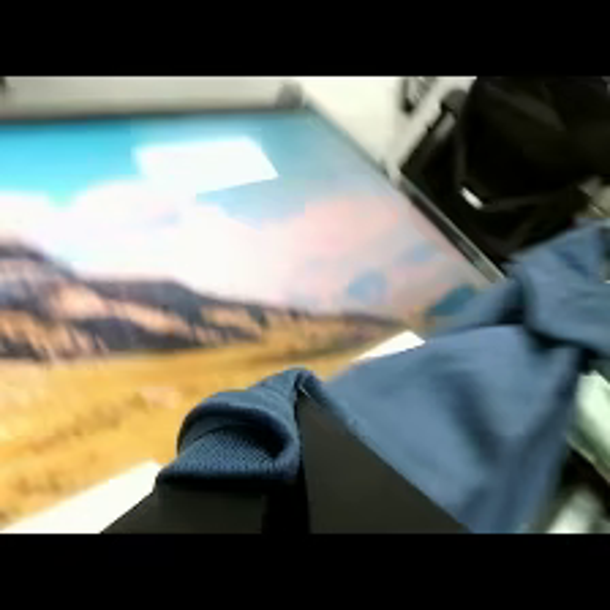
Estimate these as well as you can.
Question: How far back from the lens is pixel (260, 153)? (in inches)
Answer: 44.4 in

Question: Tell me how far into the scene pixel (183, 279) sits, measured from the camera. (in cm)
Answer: 83.6 cm

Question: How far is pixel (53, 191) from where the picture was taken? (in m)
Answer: 0.823 m

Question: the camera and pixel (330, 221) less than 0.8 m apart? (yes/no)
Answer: no

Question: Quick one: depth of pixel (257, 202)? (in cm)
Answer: 102.6 cm

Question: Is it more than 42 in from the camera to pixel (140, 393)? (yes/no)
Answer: no

